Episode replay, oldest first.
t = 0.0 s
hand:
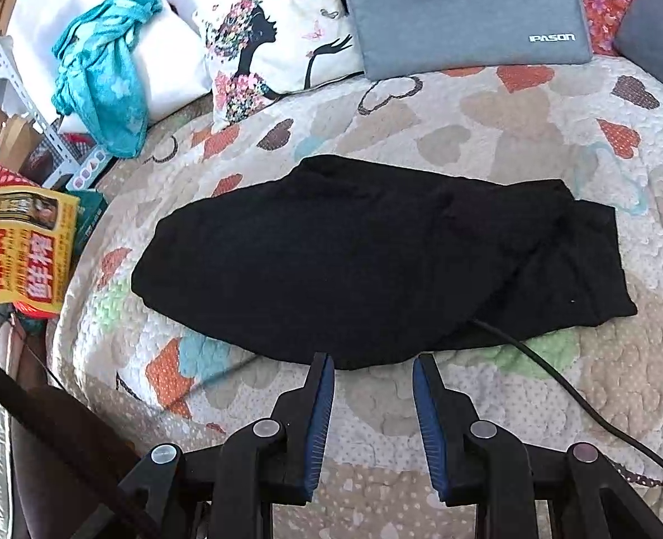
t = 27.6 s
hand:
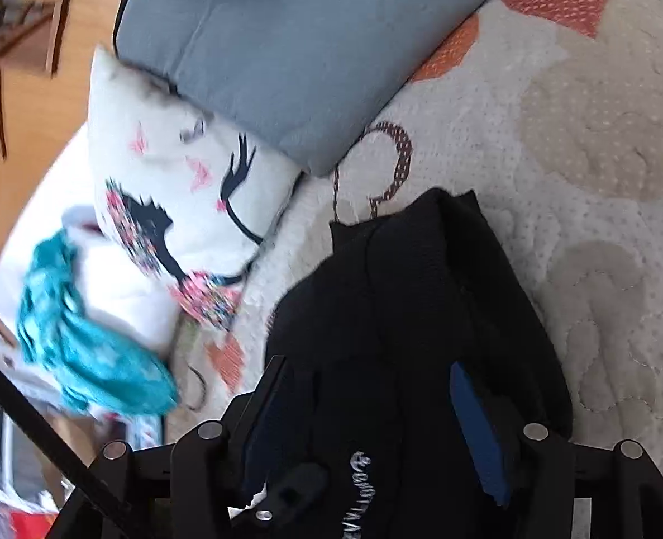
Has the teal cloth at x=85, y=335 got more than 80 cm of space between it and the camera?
Nope
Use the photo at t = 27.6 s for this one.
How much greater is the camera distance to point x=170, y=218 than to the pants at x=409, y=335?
25.1 cm
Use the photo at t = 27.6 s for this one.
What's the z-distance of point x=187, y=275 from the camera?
43.5 cm
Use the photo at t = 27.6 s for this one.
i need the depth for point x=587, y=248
10.1 cm
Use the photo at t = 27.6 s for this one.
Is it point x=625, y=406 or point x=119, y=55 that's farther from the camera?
Point x=119, y=55
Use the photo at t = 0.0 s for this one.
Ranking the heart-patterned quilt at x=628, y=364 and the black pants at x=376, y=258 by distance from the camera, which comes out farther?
The black pants
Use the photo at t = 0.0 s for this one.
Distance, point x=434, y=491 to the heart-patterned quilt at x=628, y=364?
14.5 cm
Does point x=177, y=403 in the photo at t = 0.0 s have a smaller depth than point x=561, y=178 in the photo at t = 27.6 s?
Nope
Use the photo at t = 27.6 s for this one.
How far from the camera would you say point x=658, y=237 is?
7.6 cm
